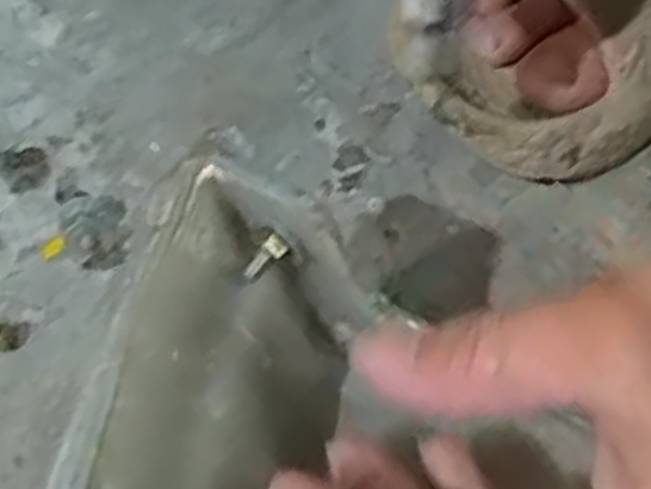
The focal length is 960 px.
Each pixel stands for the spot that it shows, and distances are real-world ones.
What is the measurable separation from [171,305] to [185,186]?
0.108 feet

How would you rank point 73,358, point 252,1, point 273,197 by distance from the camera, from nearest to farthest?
point 273,197 < point 73,358 < point 252,1

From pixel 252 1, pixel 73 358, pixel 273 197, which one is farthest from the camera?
pixel 252 1

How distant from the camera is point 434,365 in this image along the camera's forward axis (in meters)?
0.202

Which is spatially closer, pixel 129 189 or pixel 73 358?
pixel 73 358

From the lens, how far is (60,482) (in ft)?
0.649

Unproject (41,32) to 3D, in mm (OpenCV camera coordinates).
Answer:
(-122, -91, 410)

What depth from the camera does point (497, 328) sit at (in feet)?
0.649

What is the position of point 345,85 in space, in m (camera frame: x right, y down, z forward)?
(0.008, -0.066, 0.394)

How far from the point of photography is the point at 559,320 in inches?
7.48

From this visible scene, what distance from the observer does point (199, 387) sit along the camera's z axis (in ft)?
0.786

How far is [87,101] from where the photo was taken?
0.391 meters

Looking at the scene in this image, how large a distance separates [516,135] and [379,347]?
0.148m

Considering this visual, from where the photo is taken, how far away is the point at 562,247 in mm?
357

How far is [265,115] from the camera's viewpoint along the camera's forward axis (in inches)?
15.19

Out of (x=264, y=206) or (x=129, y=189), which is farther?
(x=129, y=189)

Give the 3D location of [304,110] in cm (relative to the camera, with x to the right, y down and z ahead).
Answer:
(-0.8, -5.5, 38.7)

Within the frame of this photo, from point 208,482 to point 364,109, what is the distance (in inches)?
7.79

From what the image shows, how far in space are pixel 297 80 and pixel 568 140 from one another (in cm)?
11.6

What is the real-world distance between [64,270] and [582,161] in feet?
0.642

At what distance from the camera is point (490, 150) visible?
34.1 centimetres

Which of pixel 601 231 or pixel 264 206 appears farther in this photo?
pixel 601 231

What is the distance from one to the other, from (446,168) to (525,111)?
38mm
